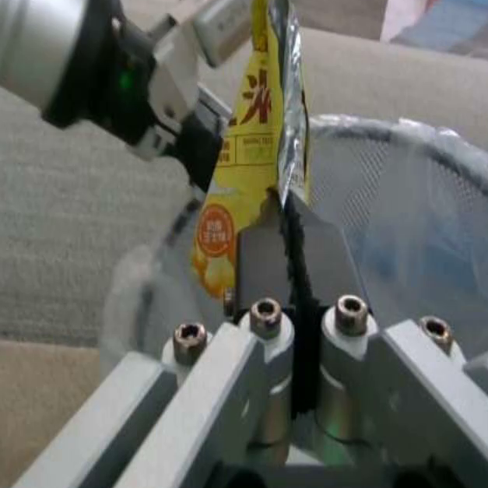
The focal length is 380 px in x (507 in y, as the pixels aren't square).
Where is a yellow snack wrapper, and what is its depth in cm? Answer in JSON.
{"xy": [263, 153], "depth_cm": 14.3}
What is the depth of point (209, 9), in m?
0.210
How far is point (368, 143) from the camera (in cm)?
26.5
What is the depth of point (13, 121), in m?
0.989
